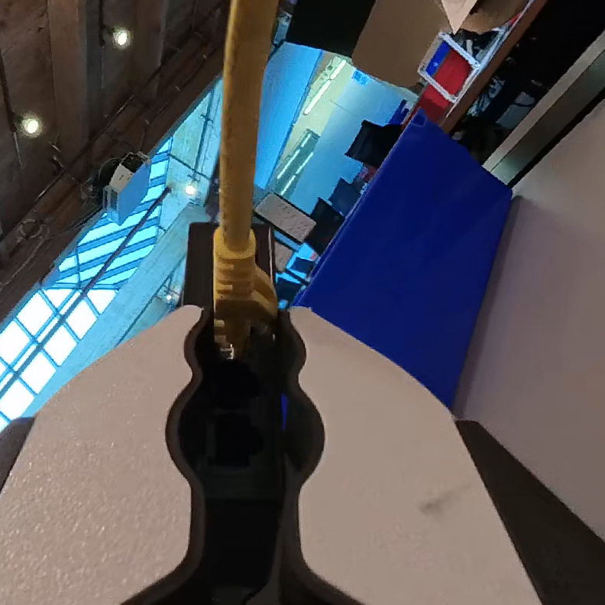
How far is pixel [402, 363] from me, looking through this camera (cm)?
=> 34.4 cm.
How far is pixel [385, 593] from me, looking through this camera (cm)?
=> 6.8 cm.
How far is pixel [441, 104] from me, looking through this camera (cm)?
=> 225.8 cm.
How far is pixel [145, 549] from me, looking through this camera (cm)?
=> 7.0 cm.
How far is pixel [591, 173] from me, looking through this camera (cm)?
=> 38.7 cm.
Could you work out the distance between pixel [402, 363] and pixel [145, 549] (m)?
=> 0.284 m.
